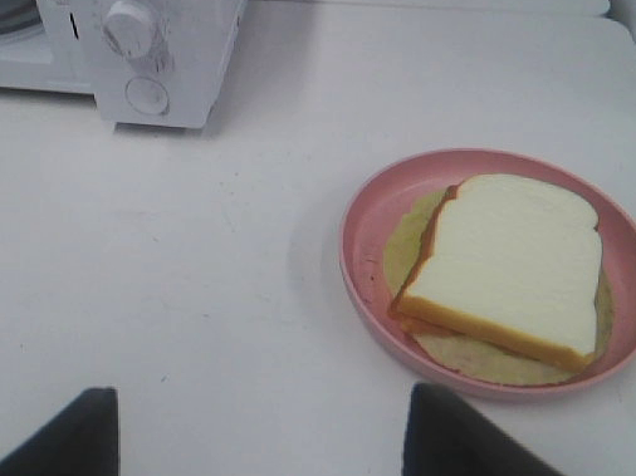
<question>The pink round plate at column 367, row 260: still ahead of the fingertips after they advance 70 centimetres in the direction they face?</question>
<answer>No.</answer>
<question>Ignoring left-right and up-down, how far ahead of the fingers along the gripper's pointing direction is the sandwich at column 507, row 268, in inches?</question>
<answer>10.4 inches.</answer>
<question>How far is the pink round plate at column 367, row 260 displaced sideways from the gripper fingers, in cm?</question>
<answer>Right 8.6 centimetres.</answer>
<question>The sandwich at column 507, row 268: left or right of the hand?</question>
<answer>Right.</answer>
